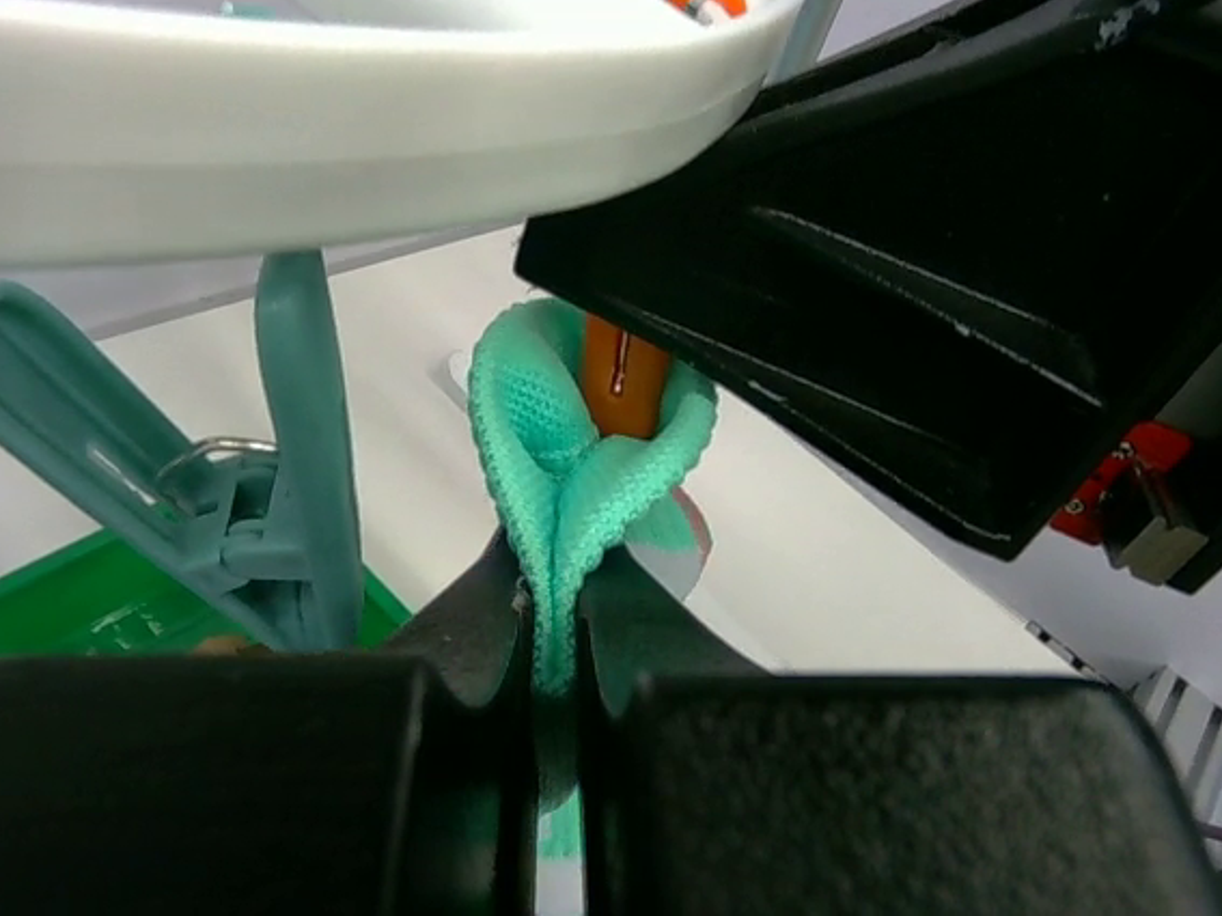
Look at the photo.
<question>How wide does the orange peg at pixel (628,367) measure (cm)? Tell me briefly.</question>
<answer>About 1.3 cm.</answer>
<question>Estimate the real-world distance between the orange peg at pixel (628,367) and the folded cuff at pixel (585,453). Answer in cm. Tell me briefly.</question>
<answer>Around 1.5 cm.</answer>
